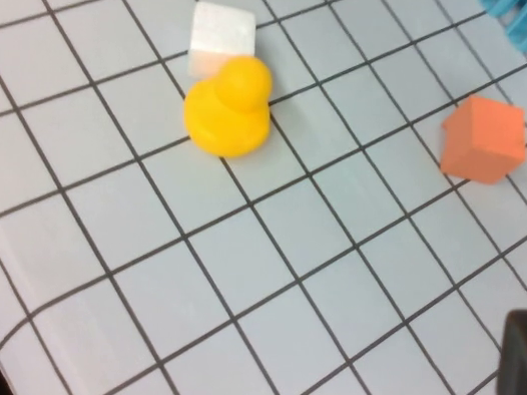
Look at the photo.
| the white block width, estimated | 3 centimetres |
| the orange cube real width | 5 centimetres |
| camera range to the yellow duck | 31 centimetres |
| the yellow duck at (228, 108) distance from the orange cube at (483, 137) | 14 centimetres |
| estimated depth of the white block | 33 centimetres |
